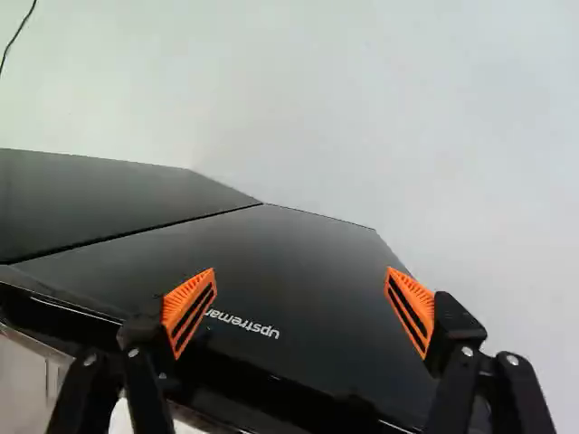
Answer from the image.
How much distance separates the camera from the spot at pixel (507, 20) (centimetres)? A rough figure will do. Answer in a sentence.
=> The camera depth at the spot at pixel (507, 20) is 67 centimeters.
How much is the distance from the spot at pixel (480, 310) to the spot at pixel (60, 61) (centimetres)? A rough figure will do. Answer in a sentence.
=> The segment joining the spot at pixel (480, 310) and the spot at pixel (60, 61) has a length of 223 centimeters.
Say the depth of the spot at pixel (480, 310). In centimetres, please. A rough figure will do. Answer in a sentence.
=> The z-distance from the camera to the spot at pixel (480, 310) is 84 centimeters.
